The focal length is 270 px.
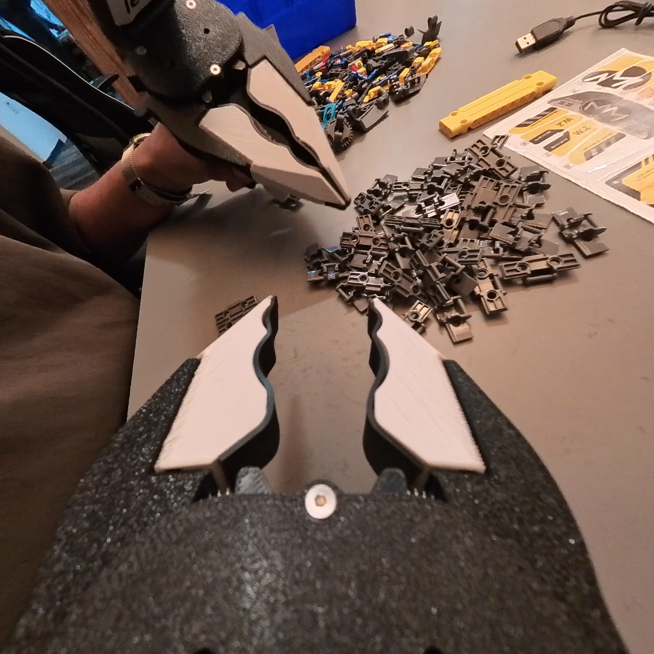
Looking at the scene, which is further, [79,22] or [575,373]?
[79,22]

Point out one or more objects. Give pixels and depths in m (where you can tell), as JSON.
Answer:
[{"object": "USB cable", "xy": [538, 35]}, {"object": "blue bin", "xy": [304, 21], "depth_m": 0.389}]

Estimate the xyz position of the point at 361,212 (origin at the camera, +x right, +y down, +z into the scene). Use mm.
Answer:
(29, -97, 233)

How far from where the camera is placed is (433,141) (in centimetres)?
24.6

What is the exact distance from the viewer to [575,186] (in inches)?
7.25

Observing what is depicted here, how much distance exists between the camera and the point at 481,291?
16.3cm

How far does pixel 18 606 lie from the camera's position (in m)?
0.149

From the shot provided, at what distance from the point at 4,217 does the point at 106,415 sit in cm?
18.9

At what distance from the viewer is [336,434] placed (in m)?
0.159

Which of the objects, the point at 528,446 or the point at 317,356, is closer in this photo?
the point at 528,446

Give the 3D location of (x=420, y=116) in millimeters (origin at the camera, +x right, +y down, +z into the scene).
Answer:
(92, -205, 268)

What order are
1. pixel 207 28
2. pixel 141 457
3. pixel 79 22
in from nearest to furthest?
1. pixel 141 457
2. pixel 207 28
3. pixel 79 22

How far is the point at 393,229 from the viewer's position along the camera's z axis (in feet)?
0.631

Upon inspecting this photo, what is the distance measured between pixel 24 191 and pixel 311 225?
0.275m

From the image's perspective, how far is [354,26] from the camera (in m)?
0.409

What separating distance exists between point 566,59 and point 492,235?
216 mm

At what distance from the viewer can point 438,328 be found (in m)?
0.169

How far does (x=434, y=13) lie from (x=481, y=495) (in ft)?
1.768
